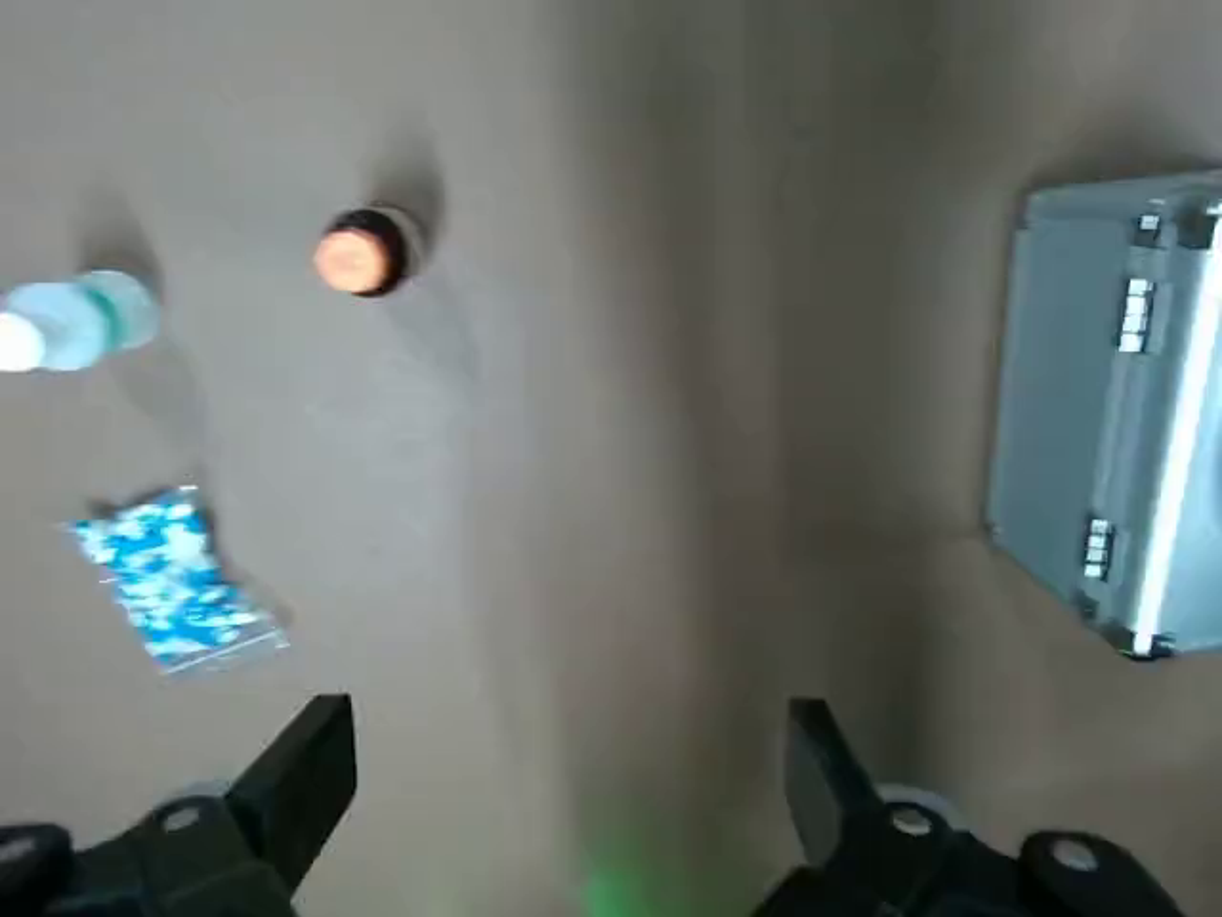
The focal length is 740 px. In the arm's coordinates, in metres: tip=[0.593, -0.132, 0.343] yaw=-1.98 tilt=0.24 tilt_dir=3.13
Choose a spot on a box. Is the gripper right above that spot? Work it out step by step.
Box: pixel (1116, 438)
Spot straight below the gripper: (559, 367)
Error right in the picture ≈ 0.293 m
Error up in the picture ≈ -0.018 m
Picture right, in the arm's axes = (cos(yaw), sin(yaw)) = (cos(-1.98), sin(-1.98)) = (-0.398, -0.917)
Picture up, in the arm's axes = (-sin(yaw), cos(yaw)) = (0.917, -0.398)
Move = error right × picture right + error up × picture up = 0.293 × (-0.398, -0.917) + (-0.018) × (0.917, -0.398) = (-0.133, -0.262) m
Goal = tip + move = (0.593, -0.132) + (-0.133, -0.262) = (0.460, -0.394) m
Distance to move = √((-0.133)² + (-0.262)²) = 0.294 m
Lined up (within 0.02 m)? 0.294 ≥ 0.02, so no
